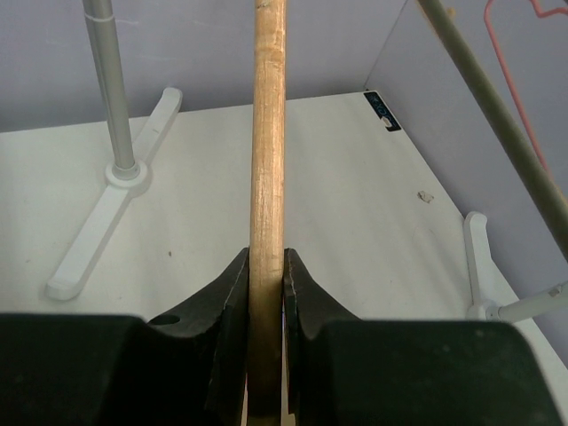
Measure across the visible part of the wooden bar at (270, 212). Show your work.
True span ≈ 1.1 cm
Opposite edges: (251, 212), (283, 213)
Span in pixels = √((283 − 251)² + (213 − 212)²) = 32 px
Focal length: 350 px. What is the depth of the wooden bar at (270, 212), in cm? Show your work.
Distance from the camera = focal length × true span / span in pixels = 350 × 1.1 / 32 = 12.0 cm
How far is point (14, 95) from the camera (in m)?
0.490
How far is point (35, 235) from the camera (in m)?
0.433
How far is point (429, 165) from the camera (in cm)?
67.1
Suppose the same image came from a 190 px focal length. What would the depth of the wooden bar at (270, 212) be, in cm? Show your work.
Distance from the camera = focal length × true span / span in pixels = 190 × 1.1 / 32 = 6.5 cm
